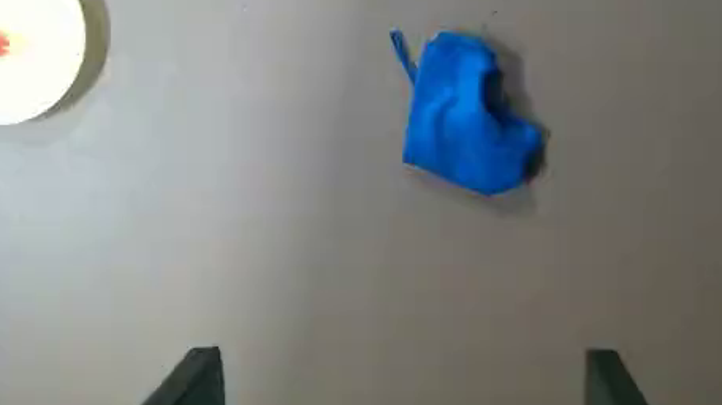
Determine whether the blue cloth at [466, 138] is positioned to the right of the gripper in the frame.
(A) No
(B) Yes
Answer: B
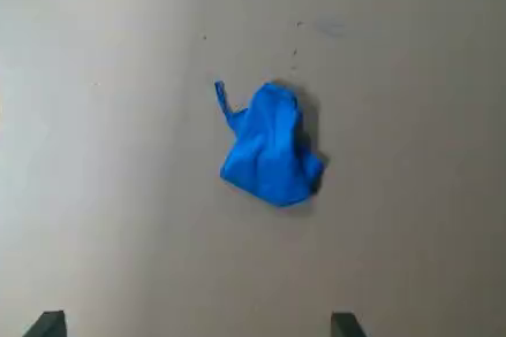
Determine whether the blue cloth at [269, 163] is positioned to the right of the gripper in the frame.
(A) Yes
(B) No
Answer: A
